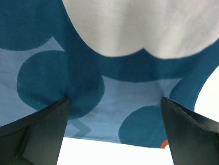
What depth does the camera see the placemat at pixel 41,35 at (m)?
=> ~0.112m
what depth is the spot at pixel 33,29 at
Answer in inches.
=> ~4.3in
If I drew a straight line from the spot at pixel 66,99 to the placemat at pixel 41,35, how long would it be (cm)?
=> ~5.7cm
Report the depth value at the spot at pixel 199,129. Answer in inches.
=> ~3.1in
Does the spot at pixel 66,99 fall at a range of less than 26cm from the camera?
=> Yep
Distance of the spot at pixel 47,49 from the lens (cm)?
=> ~11.8cm
